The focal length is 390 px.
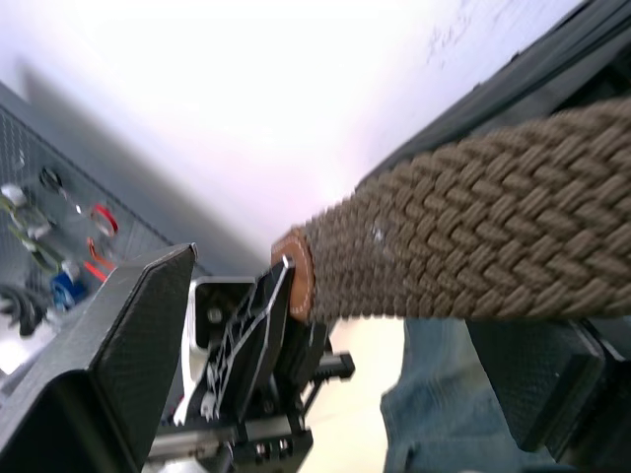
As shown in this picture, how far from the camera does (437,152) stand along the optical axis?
2.70 inches

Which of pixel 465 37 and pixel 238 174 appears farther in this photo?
pixel 238 174

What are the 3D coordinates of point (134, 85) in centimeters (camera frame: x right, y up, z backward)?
(-38.8, 32.0, -82.8)

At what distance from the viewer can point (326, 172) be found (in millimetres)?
809

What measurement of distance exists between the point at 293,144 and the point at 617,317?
0.77 meters

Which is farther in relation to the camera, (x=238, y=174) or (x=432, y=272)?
(x=238, y=174)

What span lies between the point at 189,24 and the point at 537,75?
591 millimetres

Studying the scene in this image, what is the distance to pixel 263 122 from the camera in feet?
2.58

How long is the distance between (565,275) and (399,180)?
30 mm

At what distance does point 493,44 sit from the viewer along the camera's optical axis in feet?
1.93

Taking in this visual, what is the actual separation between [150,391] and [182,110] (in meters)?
0.85

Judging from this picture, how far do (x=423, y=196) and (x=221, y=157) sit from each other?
0.85m

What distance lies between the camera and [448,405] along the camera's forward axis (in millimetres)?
361

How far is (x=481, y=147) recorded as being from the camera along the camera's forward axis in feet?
0.21

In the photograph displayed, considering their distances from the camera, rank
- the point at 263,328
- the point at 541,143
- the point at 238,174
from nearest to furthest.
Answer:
the point at 541,143 < the point at 263,328 < the point at 238,174

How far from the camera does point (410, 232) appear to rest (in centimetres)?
6.8

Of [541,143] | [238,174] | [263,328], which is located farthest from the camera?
[238,174]

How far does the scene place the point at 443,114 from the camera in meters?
0.67

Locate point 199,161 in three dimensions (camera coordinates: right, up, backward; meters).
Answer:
(-0.267, 0.169, -0.896)

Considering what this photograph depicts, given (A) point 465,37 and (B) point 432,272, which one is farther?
(A) point 465,37

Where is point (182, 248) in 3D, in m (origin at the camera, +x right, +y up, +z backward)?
(-0.033, -0.004, -0.098)

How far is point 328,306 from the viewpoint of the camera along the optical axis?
0.09m

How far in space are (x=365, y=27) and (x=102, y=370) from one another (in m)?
0.67
